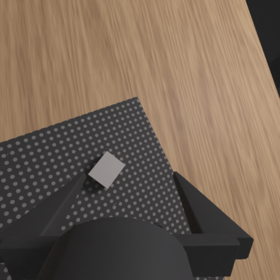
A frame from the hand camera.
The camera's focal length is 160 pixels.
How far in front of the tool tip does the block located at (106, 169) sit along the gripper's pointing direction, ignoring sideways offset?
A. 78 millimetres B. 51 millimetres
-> A. 78 millimetres
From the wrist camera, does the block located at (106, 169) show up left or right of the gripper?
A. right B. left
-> B. left
